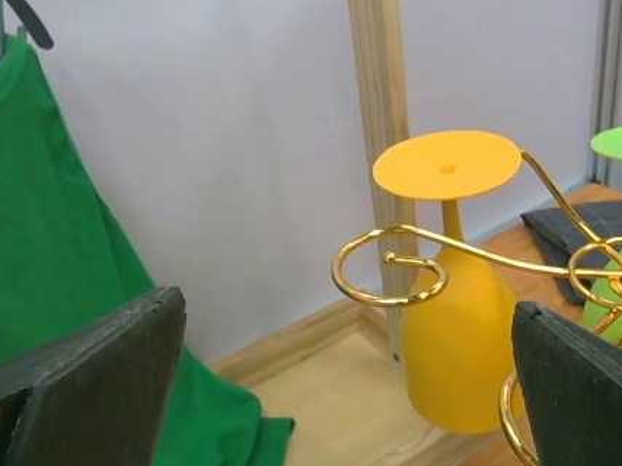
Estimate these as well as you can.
the surface at (111, 149) to the surface at (539, 42) dist	24.3 inches
depth offset the surface at (254, 251) relative to the surface at (50, 171)	10.5 inches
the surface at (565, 0) depth from viewpoint	32.0 inches
more distant: the surface at (539, 42) or the surface at (111, 149)	the surface at (539, 42)
range the surface at (236, 155) to the surface at (565, 0)	21.8 inches
the surface at (236, 155) distance from lens	25.0 inches
